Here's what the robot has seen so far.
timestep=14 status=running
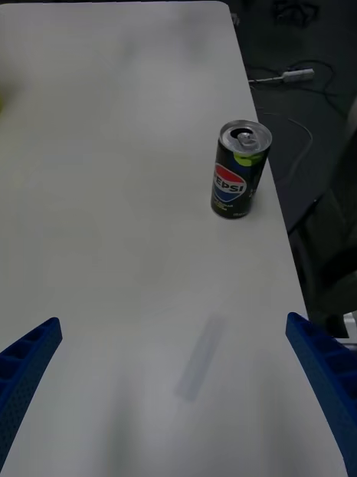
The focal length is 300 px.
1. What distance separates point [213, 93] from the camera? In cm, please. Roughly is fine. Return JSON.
{"estimate_cm": 53}
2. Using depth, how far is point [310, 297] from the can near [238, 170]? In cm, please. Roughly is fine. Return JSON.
{"estimate_cm": 36}
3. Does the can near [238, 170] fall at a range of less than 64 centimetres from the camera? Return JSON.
{"estimate": true}
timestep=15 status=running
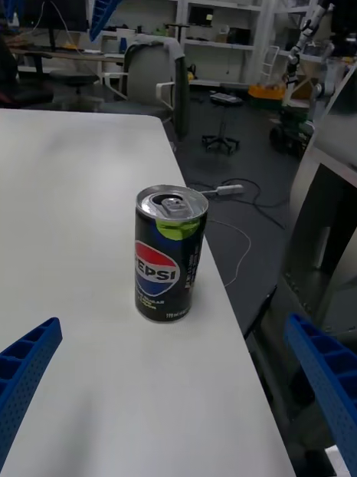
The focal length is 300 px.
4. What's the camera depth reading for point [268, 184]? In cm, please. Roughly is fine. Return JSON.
{"estimate_cm": 257}
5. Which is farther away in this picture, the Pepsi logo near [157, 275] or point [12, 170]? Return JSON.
{"estimate": "point [12, 170]"}
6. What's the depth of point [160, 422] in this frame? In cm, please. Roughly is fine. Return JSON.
{"estimate_cm": 19}
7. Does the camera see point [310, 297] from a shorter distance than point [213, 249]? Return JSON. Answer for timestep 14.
{"estimate": false}
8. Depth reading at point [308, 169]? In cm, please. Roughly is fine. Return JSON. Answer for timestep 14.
{"estimate_cm": 163}
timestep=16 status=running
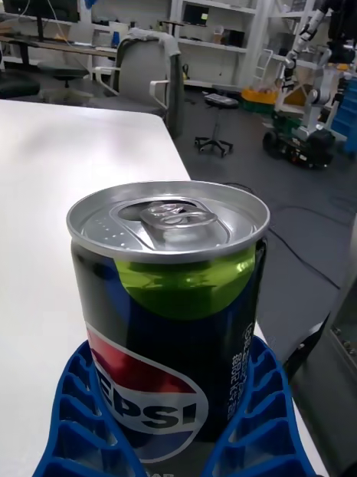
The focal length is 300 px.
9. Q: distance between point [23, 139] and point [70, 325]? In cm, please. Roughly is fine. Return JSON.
{"estimate_cm": 39}
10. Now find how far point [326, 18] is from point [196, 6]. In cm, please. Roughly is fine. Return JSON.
{"estimate_cm": 246}
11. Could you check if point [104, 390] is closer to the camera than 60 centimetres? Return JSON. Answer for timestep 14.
{"estimate": true}
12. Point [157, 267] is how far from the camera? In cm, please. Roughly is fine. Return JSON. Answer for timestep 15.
{"estimate_cm": 22}
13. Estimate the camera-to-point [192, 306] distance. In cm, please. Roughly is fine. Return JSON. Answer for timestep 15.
{"estimate_cm": 27}
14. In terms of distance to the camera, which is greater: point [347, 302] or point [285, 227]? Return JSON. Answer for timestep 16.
{"estimate": "point [285, 227]"}
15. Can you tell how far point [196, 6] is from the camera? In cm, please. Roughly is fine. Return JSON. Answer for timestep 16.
{"estimate_cm": 443}
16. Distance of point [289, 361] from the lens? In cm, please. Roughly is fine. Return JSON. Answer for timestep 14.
{"estimate_cm": 27}
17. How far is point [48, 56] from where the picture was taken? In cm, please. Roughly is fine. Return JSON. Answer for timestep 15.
{"estimate_cm": 255}
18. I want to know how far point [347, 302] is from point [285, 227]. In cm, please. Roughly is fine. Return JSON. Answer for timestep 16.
{"estimate_cm": 188}
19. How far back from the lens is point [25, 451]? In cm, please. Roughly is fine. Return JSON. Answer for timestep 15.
{"estimate_cm": 17}
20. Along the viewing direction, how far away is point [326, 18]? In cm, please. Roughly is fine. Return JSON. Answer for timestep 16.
{"estimate_cm": 275}
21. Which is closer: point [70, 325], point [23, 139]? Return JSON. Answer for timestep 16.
{"estimate": "point [70, 325]"}
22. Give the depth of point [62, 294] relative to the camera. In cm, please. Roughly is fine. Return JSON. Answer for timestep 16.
{"estimate_cm": 23}
